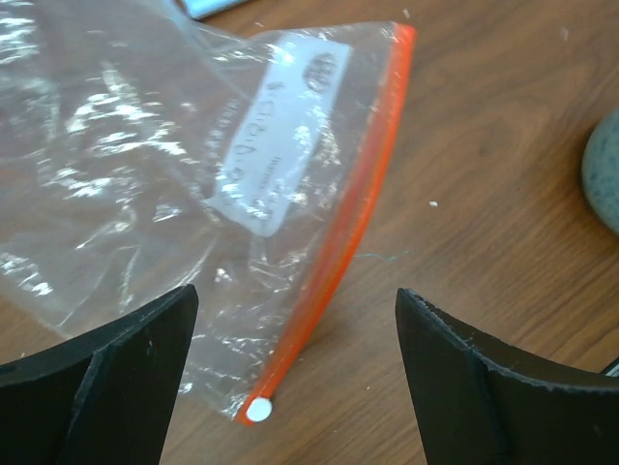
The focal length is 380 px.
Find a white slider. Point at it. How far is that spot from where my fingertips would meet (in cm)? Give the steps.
Where the fingertips would meet: at (294, 298), depth ≈ 14.8 cm
White slider: at (258, 410), depth ≈ 23.4 cm
Ahead = object depth - fingertip depth = 23.4 - 14.8 = 8.6 cm
Right of the fingertips ≈ -2.7 cm
Down from the fingertips ≈ 8.4 cm
Distance = sqrt(ahead^2 + right^2 + down^2) = sqrt(8.6^2 + (-2.7)^2 + 8.4^2) = 12.3 cm
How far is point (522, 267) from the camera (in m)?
0.260
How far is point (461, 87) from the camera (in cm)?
26.8
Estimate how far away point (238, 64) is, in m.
0.260
